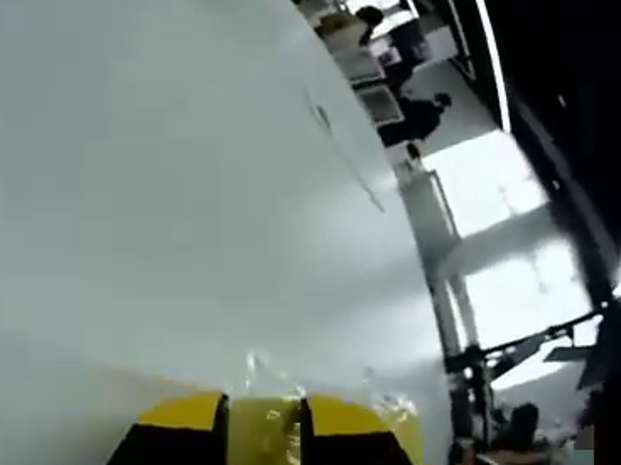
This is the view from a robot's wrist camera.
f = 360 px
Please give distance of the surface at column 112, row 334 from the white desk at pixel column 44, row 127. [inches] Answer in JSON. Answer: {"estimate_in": 3.2}
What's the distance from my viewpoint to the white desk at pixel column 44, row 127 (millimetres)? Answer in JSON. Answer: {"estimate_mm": 101}
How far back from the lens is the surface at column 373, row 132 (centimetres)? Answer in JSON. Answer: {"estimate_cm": 113.0}
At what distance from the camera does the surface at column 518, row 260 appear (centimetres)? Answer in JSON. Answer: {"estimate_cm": 432.8}
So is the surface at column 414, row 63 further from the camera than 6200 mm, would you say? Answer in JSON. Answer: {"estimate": false}
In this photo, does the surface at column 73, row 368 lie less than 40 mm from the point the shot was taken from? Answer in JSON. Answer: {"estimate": false}
